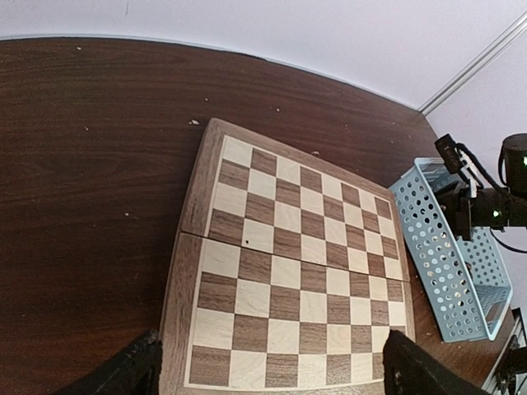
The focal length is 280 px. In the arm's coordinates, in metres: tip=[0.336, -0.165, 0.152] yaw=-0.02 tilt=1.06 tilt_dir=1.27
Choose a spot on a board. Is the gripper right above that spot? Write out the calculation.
Board: at (288, 280)
Going straight down, the gripper lands at: (202, 353)
Offset right in the image ≈ 0.073 m
Offset up in the image ≈ 0.069 m
Image right, in the arm's axes = (cos(yaw), sin(yaw)) = (cos(-0.02), sin(-0.02)) = (1.000, -0.020)
Image up, in the arm's axes = (-sin(yaw), cos(yaw)) = (0.020, 1.000)
Move = offset right * image right + offset up * image up = 0.073 * (1.000, -0.020) + 0.069 * (0.020, 1.000) = (0.074, 0.068) m
Target = tip + move = (0.336, -0.165) + (0.074, 0.068) = (0.410, -0.097) m
Length of the move = sqrt(0.074^2 + 0.068^2) = 0.100 m
Lined up (within 0.02 m)? 0.100 >= 0.02, so no
